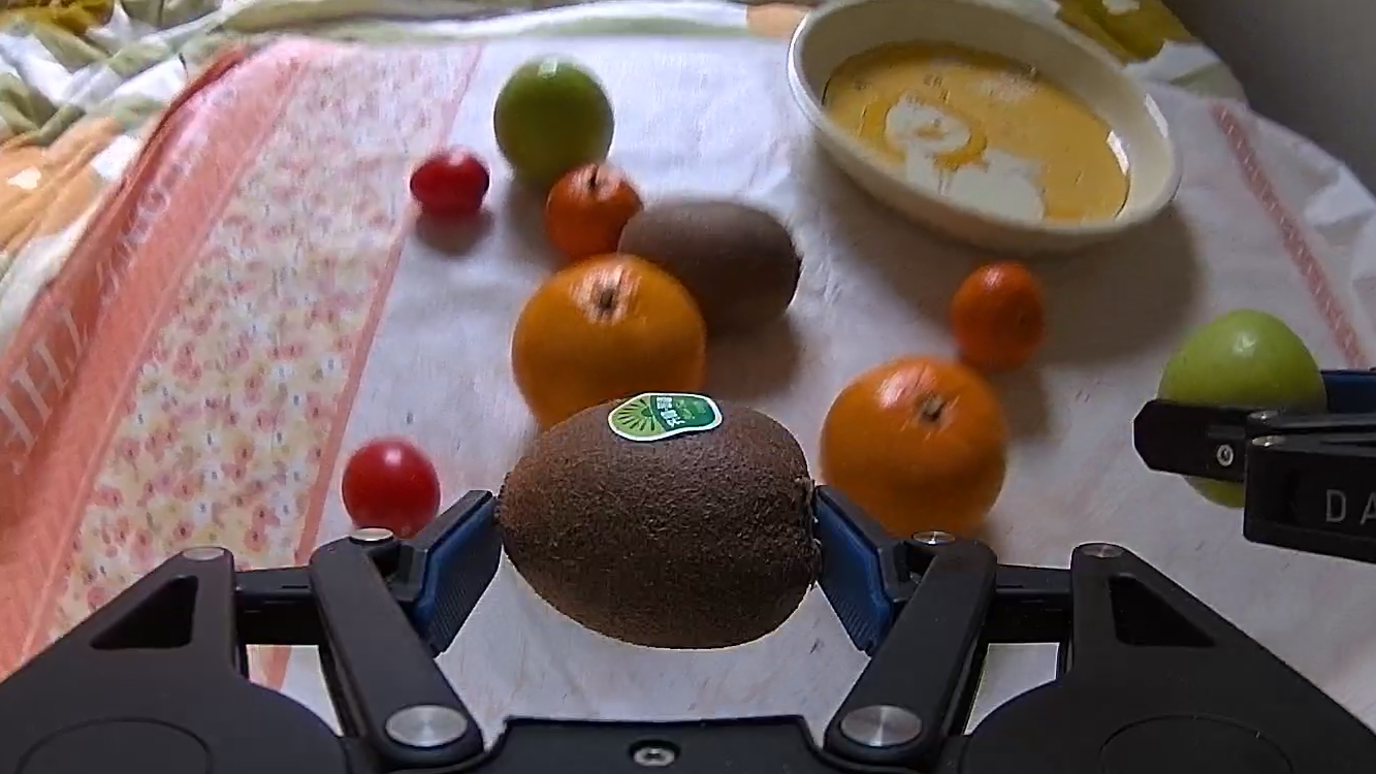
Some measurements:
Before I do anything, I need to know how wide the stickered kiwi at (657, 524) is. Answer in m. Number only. 0.055
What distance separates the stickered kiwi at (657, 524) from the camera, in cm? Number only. 12.3
